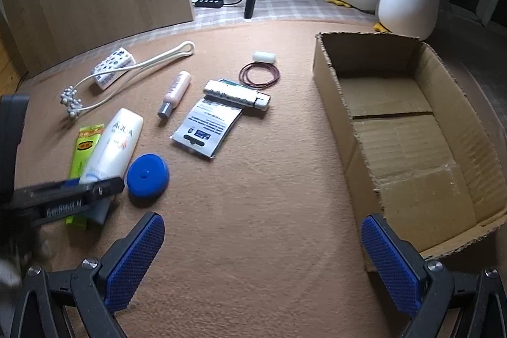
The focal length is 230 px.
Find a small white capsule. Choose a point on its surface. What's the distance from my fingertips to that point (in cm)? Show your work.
Where the fingertips would meet: pixel (263, 210), depth ≈ 12.9 cm
Small white capsule: pixel (264, 56), depth ≈ 31.3 cm
Forward = object depth - fingertip depth = 31.3 - 12.9 = 18.4 cm
Right of the fingertips ≈ 0.2 cm
Down from the fingertips ≈ -16.3 cm
Total distance = √(forward² + right² + down²) = √(18.4² + 0.2² + (-16.3)²) = 24.6 cm
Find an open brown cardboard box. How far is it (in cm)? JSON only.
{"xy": [447, 96], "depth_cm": 22.7}
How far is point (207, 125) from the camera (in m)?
0.260
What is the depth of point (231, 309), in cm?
16.6
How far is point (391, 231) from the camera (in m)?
0.084
